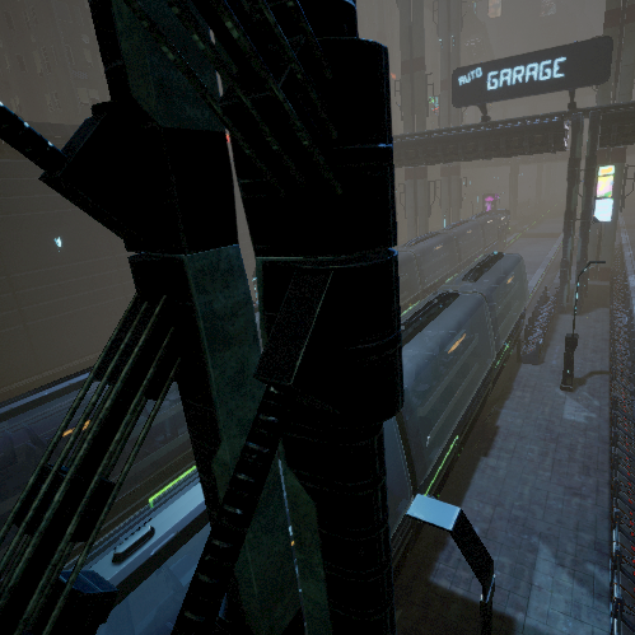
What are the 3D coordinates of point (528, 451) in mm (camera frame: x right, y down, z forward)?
(7359, 4626, 13543)

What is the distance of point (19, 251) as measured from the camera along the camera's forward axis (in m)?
24.4

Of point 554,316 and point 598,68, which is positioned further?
point 554,316

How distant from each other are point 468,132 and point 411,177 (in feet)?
44.1

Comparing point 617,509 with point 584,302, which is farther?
point 584,302

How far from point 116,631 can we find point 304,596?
5494mm

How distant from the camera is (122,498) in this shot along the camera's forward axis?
1102 cm

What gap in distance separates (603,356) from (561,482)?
10.5 metres

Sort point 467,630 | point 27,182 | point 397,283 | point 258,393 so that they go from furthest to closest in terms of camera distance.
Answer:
point 27,182, point 467,630, point 258,393, point 397,283

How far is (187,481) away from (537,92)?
2404 centimetres

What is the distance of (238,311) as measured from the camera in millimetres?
2102

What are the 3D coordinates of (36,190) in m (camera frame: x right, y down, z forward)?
(-15.77, -7.23, 24.55)

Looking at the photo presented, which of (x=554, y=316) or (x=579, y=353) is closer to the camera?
(x=579, y=353)

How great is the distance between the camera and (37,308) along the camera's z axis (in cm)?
2523

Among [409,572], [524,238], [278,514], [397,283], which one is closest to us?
[397,283]

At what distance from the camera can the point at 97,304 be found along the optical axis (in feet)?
91.6

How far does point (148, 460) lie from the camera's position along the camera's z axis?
464 inches

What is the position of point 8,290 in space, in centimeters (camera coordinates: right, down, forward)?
(-1684, -149, 2403)

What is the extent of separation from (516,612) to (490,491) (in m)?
3.69

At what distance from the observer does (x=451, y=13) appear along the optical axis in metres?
40.9

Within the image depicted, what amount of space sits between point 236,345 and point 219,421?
1.27 feet

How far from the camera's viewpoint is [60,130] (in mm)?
25851

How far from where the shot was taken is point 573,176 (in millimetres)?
22717
